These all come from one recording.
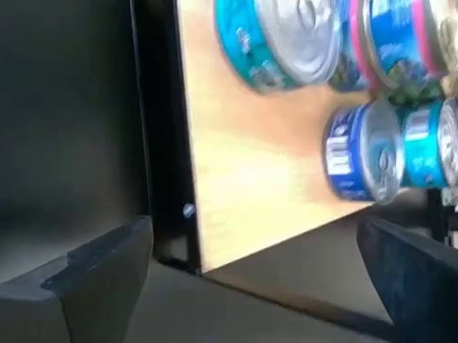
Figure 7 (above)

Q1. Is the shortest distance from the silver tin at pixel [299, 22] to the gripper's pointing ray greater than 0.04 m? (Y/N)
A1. Y

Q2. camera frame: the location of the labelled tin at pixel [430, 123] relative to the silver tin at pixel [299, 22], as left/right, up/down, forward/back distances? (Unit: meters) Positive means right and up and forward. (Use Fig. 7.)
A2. [+0.128, -0.045, +0.078]

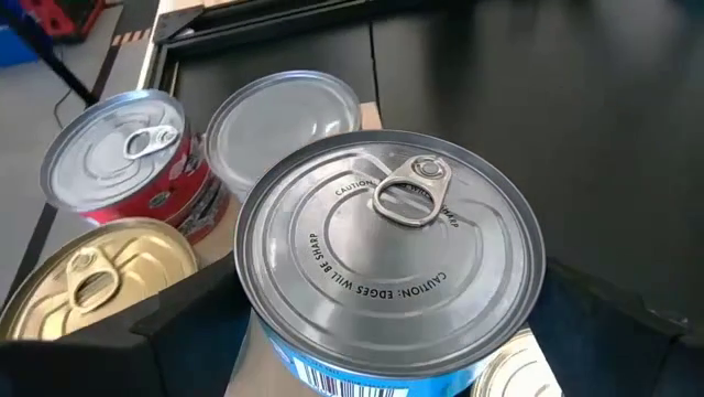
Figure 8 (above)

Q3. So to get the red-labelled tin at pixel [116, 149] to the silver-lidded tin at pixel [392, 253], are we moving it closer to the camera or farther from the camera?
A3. closer

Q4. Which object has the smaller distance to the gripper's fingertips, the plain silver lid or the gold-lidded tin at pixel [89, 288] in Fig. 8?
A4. plain silver lid

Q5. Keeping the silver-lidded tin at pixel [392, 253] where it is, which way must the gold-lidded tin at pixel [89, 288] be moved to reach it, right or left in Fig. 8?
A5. right

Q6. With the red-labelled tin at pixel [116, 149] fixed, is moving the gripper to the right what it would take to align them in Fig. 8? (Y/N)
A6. N

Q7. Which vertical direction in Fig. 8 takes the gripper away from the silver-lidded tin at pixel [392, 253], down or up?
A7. down

